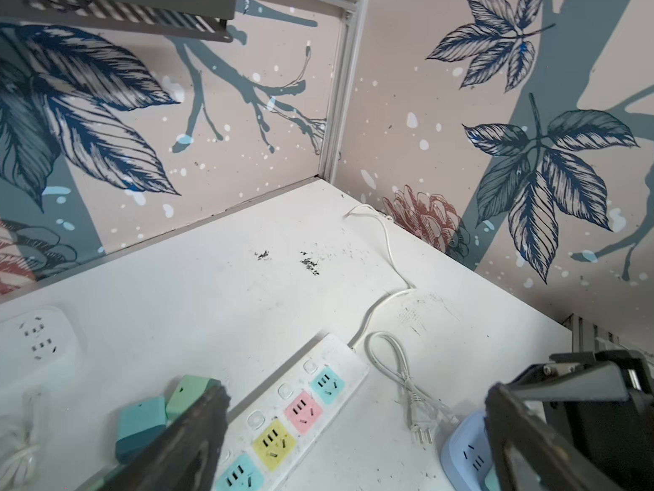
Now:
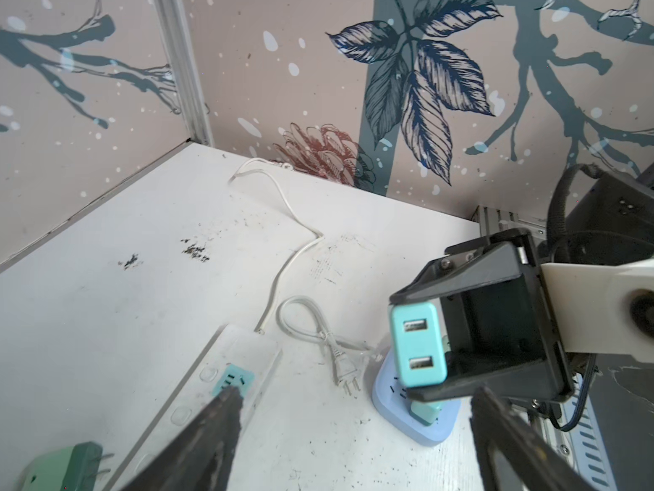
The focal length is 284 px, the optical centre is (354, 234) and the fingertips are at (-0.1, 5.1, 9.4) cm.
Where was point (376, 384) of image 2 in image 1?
[449, 444]
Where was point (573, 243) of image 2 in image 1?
out of view
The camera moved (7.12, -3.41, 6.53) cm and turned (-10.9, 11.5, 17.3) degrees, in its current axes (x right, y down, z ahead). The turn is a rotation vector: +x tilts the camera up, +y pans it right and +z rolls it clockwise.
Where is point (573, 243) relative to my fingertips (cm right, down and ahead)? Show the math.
Match in image 1: out of view, so can't triangulate
Estimated depth ≈ 21.2 cm
Right of the camera = (x − centre x) × depth / focal length = (573 − 354) × 21.2 / 284 = 16.3 cm
Down from the camera = (y − centre y) × depth / focal length = (243 − 234) × 21.2 / 284 = 0.7 cm
From the fingertips = (right, down, depth) − fingertips = (16.3, 0.7, 21.2) − (-0.1, 5.1, 9.4) = (16.4, -4.4, 11.8) cm
Would the fingertips close on that exact spot? no
